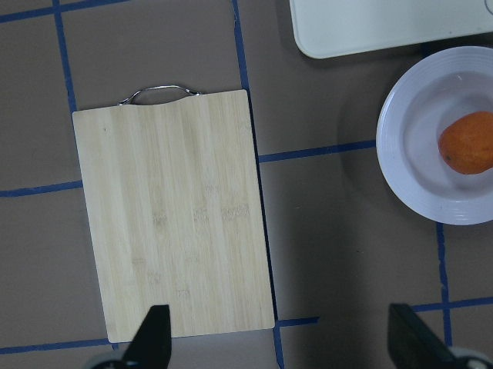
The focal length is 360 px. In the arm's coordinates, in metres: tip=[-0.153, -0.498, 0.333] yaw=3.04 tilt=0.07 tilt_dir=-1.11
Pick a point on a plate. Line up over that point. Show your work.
Plate: pixel (449, 86)
Where the gripper would land: (269, 214)
Error right in the image ~ 0.233 m
Error up in the image ~ 0.163 m
Image right, in the arm's axes = (cos(yaw), sin(yaw)) = (cos(3.04), sin(3.04)) = (-0.995, 0.101)
Image up, in the arm's axes = (-sin(yaw), cos(yaw)) = (-0.101, -0.995)
Move = error right * image right + error up * image up = 0.233 * (-0.995, 0.101) + 0.163 * (-0.101, -0.995) = (-0.248, -0.139) m
Goal = tip + move = (-0.153, -0.498) + (-0.248, -0.139) = (-0.401, -0.637) m
Length of the move = sqrt((-0.248)**2 + (-0.139)**2) = 0.284 m
Lined up before the move (within 0.02 m)? 0.284 >= 0.02, so no
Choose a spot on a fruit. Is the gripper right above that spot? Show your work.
Fruit: pixel (466, 141)
Where the gripper would land: (269, 214)
Error right in the image ~ 0.230 m
Error up in the image ~ 0.091 m
Image right, in the arm's axes = (cos(yaw), sin(yaw)) = (cos(3.04), sin(3.04)) = (-0.995, 0.101)
Image up, in the arm's axes = (-sin(yaw), cos(yaw)) = (-0.101, -0.995)
Move = error right * image right + error up * image up = 0.230 * (-0.995, 0.101) + 0.091 * (-0.101, -0.995) = (-0.238, -0.067) m
Goal = tip + move = (-0.153, -0.498) + (-0.238, -0.067) = (-0.391, -0.565) m
Length of the move = sqrt((-0.238)**2 + (-0.067)**2) = 0.247 m
Lined up (within 0.02 m)? 0.247 >= 0.02, so no
